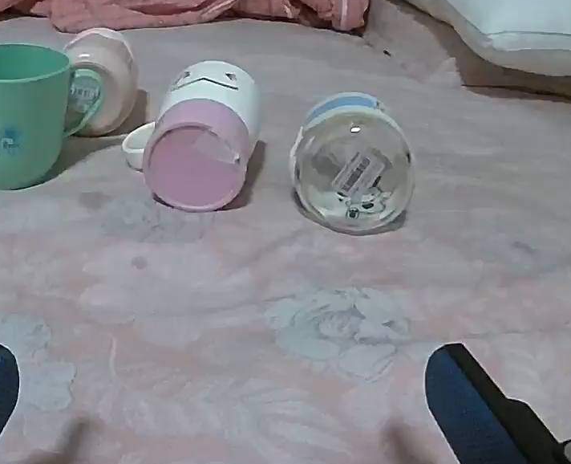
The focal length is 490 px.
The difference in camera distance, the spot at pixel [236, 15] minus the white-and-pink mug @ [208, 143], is 0.733m.
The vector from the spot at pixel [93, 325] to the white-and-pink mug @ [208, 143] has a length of 0.131m.
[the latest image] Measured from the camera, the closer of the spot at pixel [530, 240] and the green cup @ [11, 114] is the green cup @ [11, 114].
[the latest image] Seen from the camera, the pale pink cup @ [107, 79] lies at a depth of 0.360m.
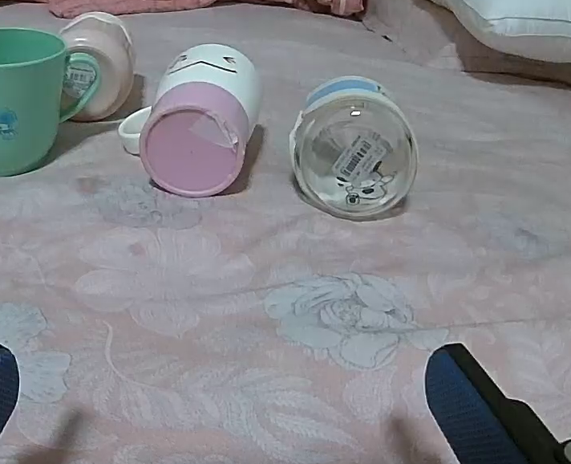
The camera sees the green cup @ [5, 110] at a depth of 0.267m.
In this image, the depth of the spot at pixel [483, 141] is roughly 0.481m.
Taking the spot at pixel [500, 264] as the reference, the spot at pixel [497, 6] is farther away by 0.358m.
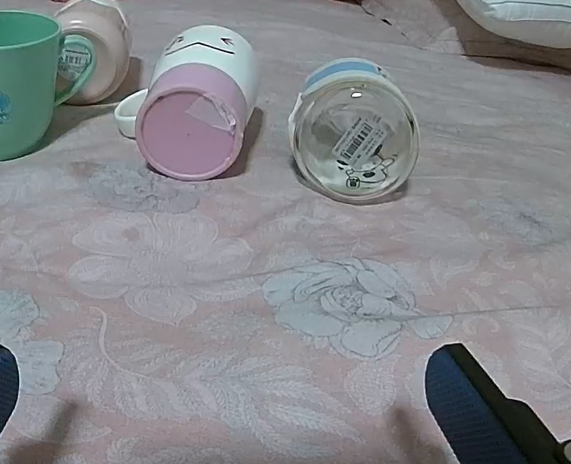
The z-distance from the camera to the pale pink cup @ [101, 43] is 0.341m.
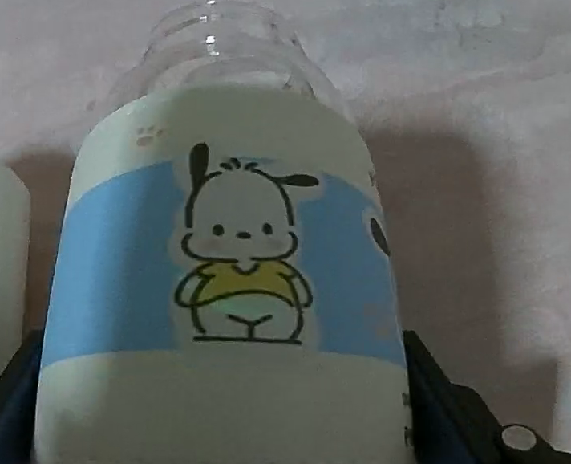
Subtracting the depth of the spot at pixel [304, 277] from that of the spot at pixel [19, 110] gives 0.104m.
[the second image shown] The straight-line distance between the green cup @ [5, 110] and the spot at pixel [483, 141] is 0.441m.
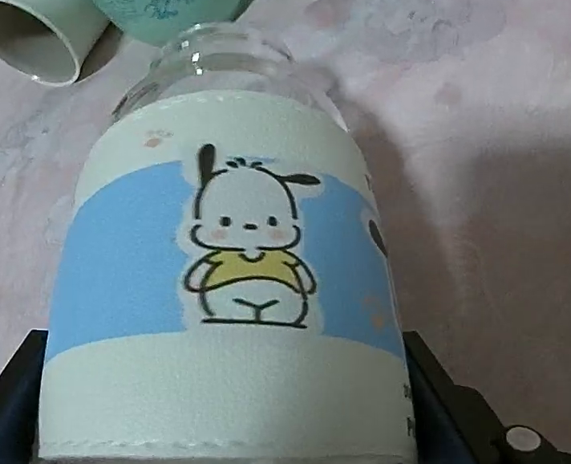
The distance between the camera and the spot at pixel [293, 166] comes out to 0.098m.
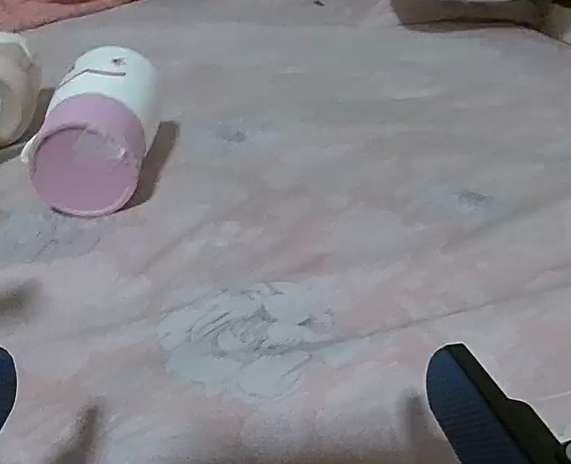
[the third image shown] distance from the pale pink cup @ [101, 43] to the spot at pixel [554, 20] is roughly 0.671m
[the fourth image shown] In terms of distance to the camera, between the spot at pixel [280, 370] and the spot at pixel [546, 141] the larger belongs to the spot at pixel [546, 141].
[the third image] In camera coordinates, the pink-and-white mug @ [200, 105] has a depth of 0.264m.
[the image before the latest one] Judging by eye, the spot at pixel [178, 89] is 0.114m from the camera.
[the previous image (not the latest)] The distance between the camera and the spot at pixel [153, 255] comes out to 0.084m.
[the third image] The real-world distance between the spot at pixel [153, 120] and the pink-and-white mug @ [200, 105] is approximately 0.029m.
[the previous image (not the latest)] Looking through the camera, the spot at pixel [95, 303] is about 0.082m away.
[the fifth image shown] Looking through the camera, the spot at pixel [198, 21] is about 0.230m away.
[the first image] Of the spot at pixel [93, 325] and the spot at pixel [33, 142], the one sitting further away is the spot at pixel [33, 142].
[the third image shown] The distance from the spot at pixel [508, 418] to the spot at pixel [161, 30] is 0.627m.
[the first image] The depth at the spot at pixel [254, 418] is 0.164m.
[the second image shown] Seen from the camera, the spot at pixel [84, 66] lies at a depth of 0.333m.
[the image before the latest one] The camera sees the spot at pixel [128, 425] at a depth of 0.069m.
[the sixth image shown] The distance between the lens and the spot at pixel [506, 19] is 0.807m.
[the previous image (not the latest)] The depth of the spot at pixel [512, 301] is 0.125m.
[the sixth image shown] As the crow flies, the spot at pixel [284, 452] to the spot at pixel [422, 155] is 0.252m.
